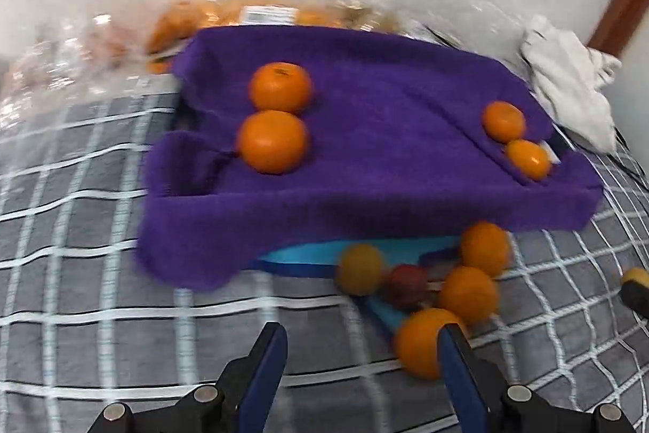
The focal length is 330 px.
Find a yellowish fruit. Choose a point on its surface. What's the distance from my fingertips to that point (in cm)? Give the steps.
Where the fingertips would meet: at (361, 331), depth ≈ 13.1 cm
Yellowish fruit: at (361, 269), depth ≈ 16.0 cm
Forward = object depth - fingertip depth = 16.0 - 13.1 = 2.9 cm
Right of the fingertips ≈ 0.0 cm
Down from the fingertips ≈ -2.3 cm
Total distance = sqrt(forward^2 + right^2 + down^2) = sqrt(2.9^2 + 0.0^2 + (-2.3)^2) = 3.7 cm
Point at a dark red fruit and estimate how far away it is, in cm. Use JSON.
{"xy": [408, 285], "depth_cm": 16.2}
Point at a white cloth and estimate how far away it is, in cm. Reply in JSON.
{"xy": [570, 79], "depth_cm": 31.3}
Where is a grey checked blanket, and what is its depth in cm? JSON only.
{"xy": [101, 303], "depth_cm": 12.6}
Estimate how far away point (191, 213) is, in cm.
13.1
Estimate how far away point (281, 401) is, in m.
0.129
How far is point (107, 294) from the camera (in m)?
0.129
